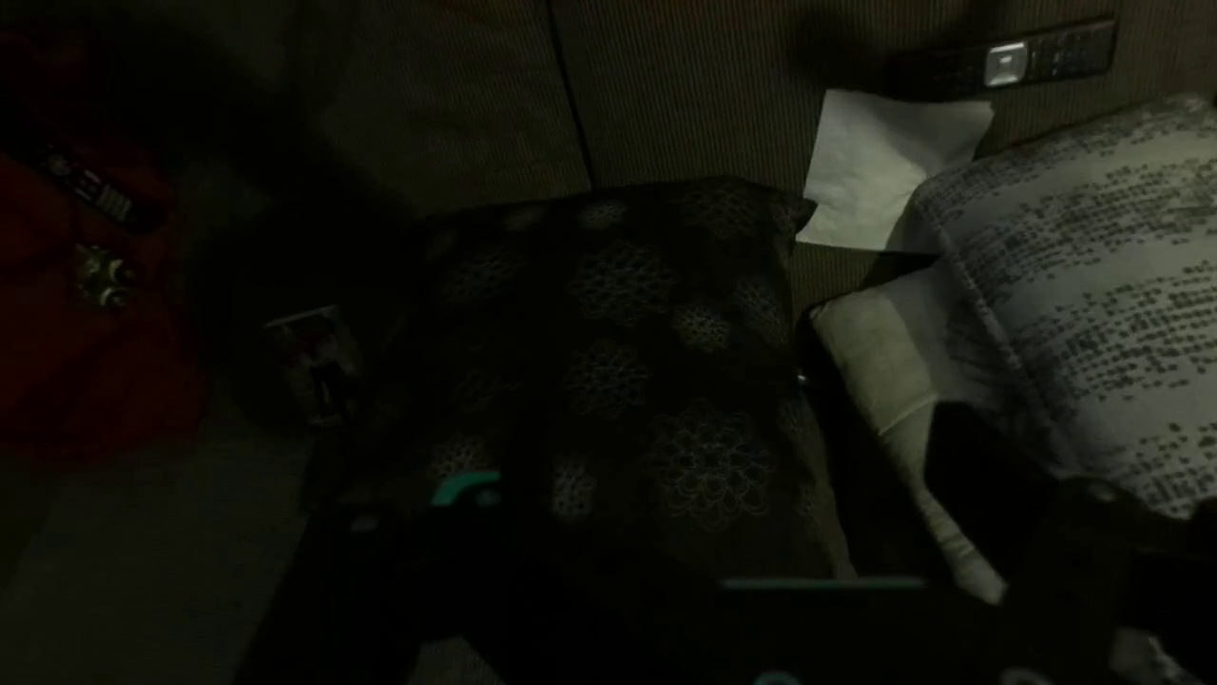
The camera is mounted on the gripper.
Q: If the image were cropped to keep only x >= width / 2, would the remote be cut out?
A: no
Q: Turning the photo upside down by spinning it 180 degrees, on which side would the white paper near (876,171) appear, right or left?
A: left
